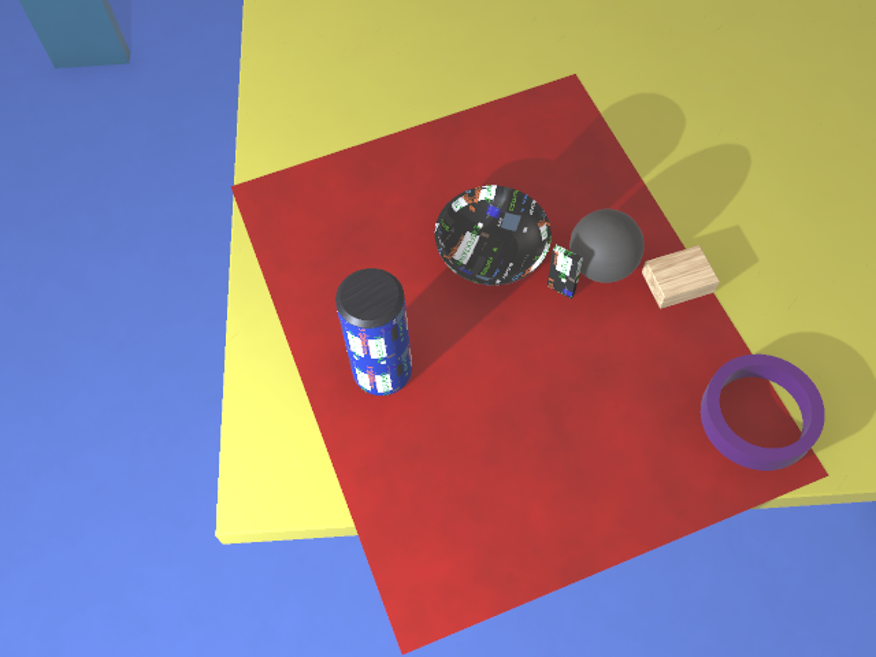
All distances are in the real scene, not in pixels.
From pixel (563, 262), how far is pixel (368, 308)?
roughly 201 millimetres
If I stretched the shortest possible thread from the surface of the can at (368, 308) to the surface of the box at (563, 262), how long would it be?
roughly 146 millimetres
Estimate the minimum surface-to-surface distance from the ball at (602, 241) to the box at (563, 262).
roughly 7 millimetres
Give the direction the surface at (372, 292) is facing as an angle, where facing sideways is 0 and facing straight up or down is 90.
roughly 90°
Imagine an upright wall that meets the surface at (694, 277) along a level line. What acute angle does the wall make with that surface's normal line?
roughly 0°
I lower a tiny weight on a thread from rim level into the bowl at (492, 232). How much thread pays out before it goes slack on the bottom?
roughly 25 millimetres
